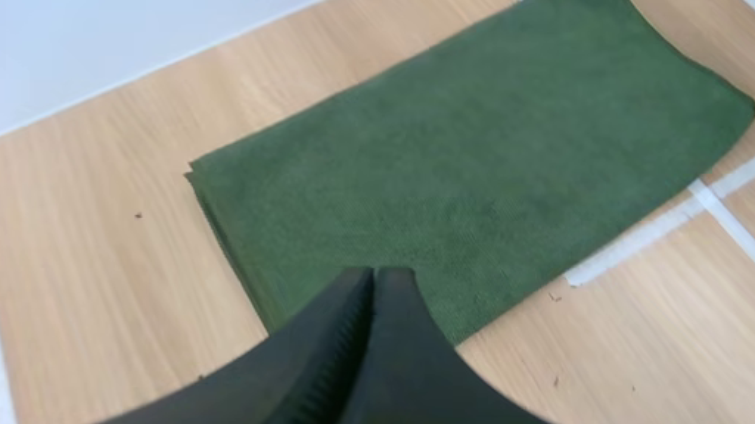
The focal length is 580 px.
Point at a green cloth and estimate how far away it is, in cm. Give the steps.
Position in the image: (496, 156)
Opposite edges: (248, 291), (698, 65)
Apparent size = √((698 − 248)² + (291 − 65)²) = 504 px
Actual size ≈ 35.6 cm
Distance from the camera = focal length × actual size / apparent size = 580 × 35.6 / 504 = 41.0 cm
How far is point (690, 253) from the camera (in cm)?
37.4
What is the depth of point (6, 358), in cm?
34.1
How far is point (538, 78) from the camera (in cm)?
42.8
